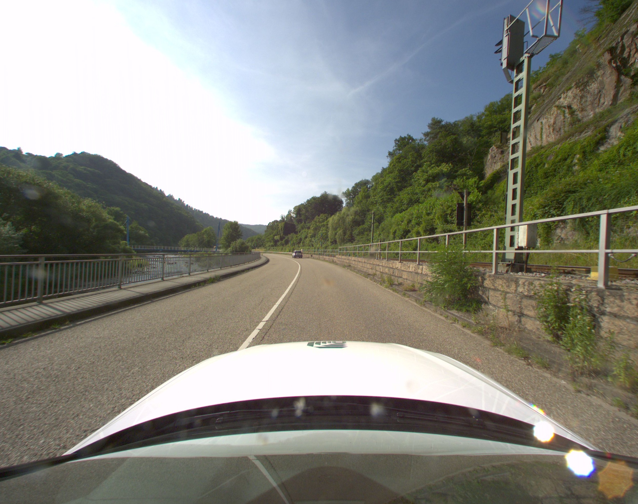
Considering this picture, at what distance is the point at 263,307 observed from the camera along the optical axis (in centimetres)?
643

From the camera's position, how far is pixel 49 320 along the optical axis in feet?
16.1

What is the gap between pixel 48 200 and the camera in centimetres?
3917

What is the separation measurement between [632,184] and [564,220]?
124 inches

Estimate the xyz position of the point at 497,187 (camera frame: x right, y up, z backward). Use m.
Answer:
(21.45, 7.63, -29.37)

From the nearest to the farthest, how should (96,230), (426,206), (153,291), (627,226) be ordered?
(153,291)
(627,226)
(426,206)
(96,230)

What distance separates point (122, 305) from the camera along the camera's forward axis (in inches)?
262

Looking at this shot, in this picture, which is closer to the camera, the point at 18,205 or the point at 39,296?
the point at 39,296

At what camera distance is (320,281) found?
12.1 m

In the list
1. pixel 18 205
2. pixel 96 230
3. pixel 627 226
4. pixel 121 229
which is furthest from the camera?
pixel 121 229

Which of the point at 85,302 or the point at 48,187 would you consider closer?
the point at 85,302

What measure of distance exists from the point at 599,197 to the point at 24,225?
6966 cm

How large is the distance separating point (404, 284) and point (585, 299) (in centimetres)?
552

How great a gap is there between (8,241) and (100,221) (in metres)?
33.1

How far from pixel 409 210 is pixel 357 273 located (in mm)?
25894

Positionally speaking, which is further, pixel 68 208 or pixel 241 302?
pixel 68 208

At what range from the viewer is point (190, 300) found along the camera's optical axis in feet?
23.4

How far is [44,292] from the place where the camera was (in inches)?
240

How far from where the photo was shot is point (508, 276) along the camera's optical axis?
15.3 ft

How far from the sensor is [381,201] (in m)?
54.9

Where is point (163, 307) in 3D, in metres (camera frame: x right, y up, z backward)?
(-4.40, -1.54, -6.57)

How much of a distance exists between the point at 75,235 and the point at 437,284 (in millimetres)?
62142

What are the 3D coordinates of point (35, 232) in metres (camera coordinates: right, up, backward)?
(-51.16, 3.12, -42.34)
